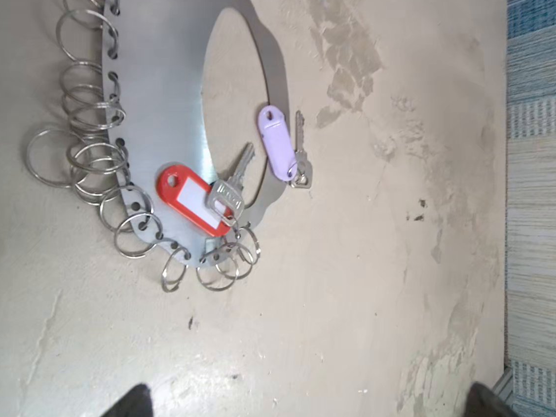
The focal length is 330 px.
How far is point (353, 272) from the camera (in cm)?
28.9
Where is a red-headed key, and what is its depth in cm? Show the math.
Location: (183, 189)
Edge pixels: (184, 215), (208, 185)
Size in the image = √((208 - 184)² + (215 - 185)²) = 38 px
Actual size ≈ 2.1 cm
Depth = focal length × actual size / size in the image = 330 × 2.1 / 38 = 18.2 cm
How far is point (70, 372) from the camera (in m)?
0.146
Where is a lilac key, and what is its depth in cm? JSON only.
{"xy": [272, 125], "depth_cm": 22.2}
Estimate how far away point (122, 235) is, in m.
0.160
